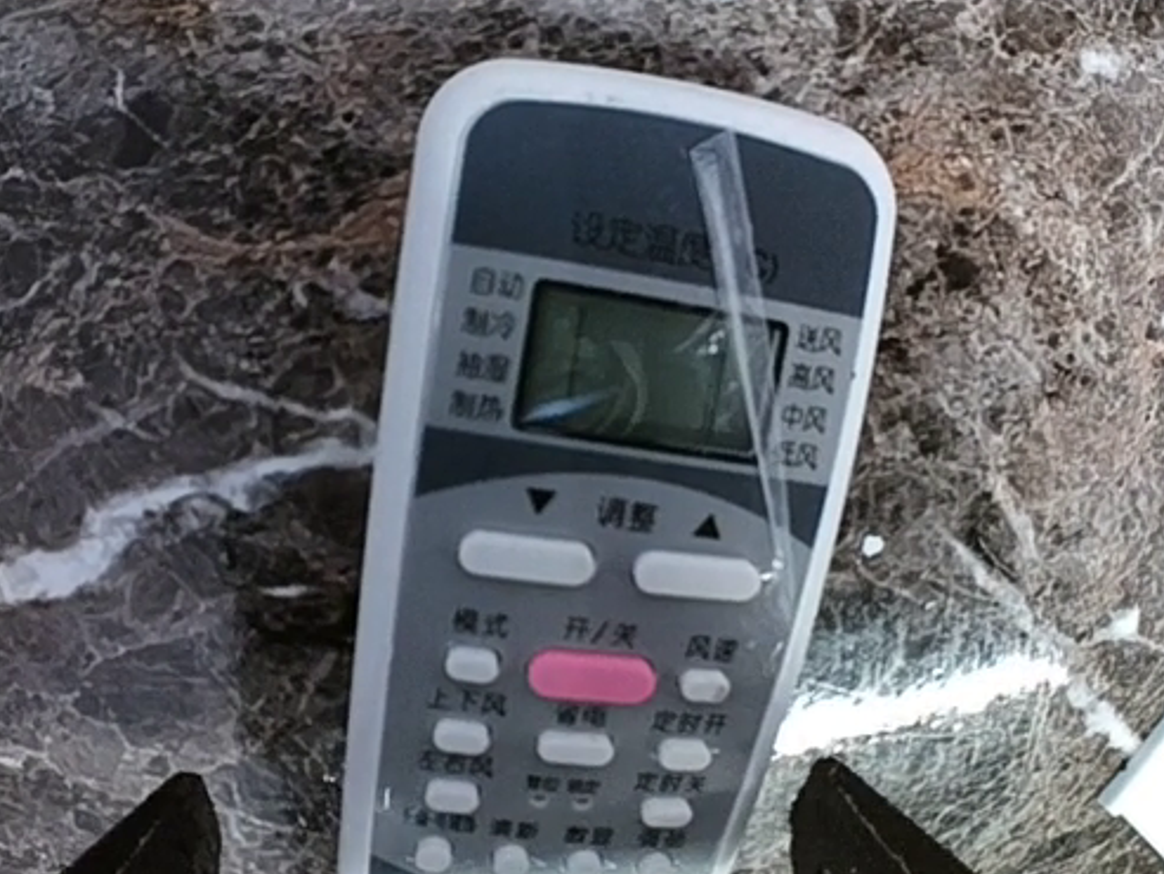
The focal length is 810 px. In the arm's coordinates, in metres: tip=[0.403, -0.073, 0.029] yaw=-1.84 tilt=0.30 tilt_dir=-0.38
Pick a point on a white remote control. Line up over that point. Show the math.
White remote control: pixel (582, 631)
Going straight down, the gripper lands at: (509, 817)
Error right in the image ≈ 0.008 m
Error up in the image ≈ 0.028 m
Image right, in the arm's axes = (cos(yaw), sin(yaw)) = (cos(-1.84), sin(-1.84)) = (-0.266, -0.964)
Image up, in the arm's axes = (-sin(yaw), cos(yaw)) = (0.964, -0.266)
Move = error right × image right + error up × image up = 0.008 × (-0.266, -0.964) + 0.028 × (0.964, -0.266) = (0.025, -0.015) m
Target = tip + move = (0.403, -0.073) + (0.025, -0.015) = (0.428, -0.088) m
Length of the move = √(0.025² + (-0.015)²) = 0.029 m
Lined up already (within 0.02 m)? 0.029 ≥ 0.02, so no
